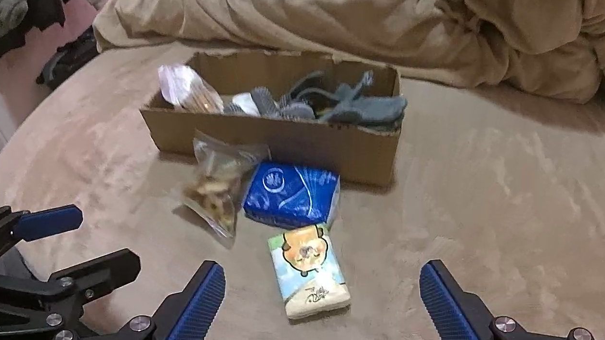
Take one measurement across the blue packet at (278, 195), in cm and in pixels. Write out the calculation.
Physical size ≈ 7.4 cm
Endpoints: (247, 190), (332, 204)
Size in pixels = sqrt((332 - 247)^2 + (204 - 190)^2) = 86 px
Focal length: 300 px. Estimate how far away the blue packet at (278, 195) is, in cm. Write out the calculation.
Distance = focal length * physical size / size in pixels = 300 * 7.4 / 86 = 25.8 cm
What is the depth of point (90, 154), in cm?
31.5
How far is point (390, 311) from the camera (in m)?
0.207
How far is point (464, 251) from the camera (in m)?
0.234
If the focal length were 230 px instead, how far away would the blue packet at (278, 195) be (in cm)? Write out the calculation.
Distance = focal length * physical size / size in pixels = 230 * 7.4 / 86 = 19.8 cm
